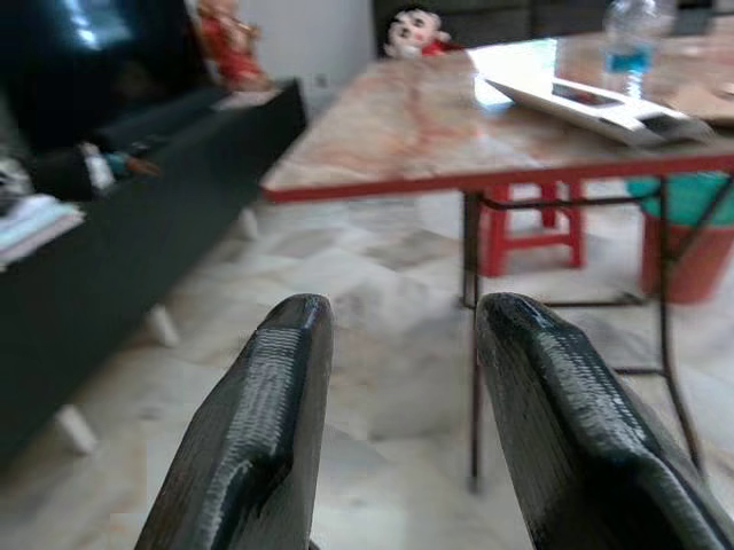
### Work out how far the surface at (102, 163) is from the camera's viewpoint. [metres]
Estimated at 1.141 m.

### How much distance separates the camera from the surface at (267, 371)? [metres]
Roughly 0.064 m from the viewpoint.

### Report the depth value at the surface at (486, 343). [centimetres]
About 9.6 cm.

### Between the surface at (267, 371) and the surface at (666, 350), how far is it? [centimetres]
Around 107.0 cm, point to point.

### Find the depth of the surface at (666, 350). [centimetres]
93.0 cm from the camera.

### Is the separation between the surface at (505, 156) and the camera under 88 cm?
yes

